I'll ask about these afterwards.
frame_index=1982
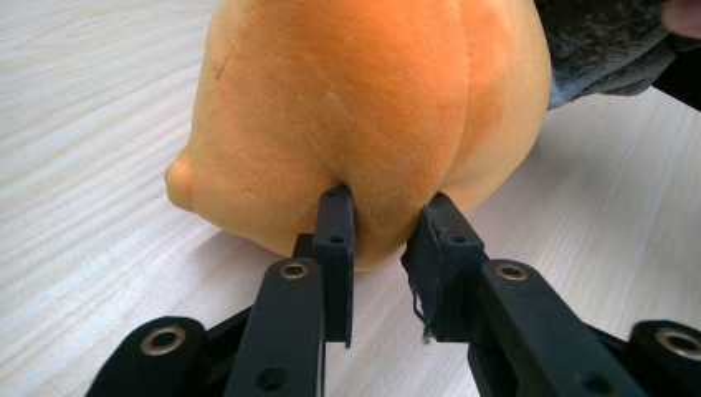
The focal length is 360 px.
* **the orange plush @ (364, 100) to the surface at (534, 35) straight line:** 0.061 m
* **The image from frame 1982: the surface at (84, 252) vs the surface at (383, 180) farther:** the surface at (84, 252)
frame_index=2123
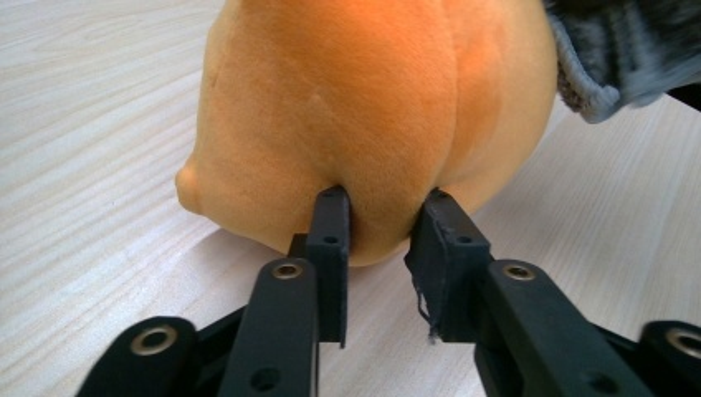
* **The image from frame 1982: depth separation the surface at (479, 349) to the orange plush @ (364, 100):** 0.025 m
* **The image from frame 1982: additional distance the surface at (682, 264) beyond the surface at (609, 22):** 0.049 m
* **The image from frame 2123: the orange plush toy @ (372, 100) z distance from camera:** 0.096 m
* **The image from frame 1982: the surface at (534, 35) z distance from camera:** 0.111 m
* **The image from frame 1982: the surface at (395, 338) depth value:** 0.143 m
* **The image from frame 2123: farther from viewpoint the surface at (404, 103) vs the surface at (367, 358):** the surface at (367, 358)
